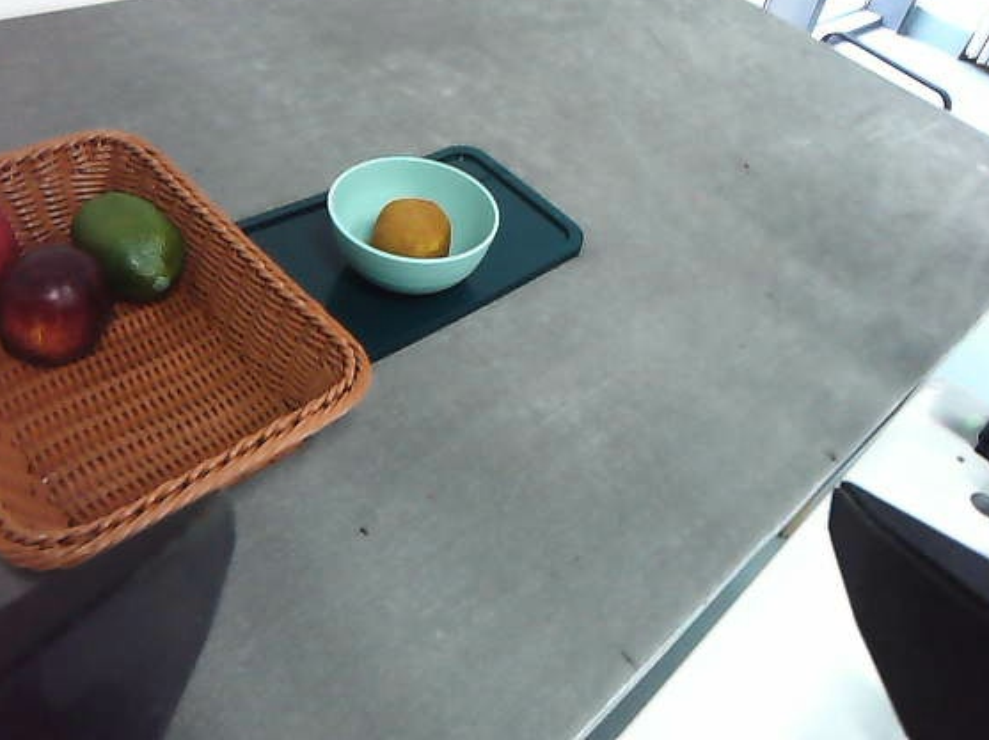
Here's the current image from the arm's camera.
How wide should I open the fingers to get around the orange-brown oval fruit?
I'd say 5.4 centimeters.
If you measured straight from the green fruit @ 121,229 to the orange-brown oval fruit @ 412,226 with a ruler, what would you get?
About 18.1 centimeters, straight-line.
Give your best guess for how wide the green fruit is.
Probably around 4.7 centimeters.
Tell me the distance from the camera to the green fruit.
It's 49.0 centimeters away.
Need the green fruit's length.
I'd put the green fruit at 7.3 centimeters.
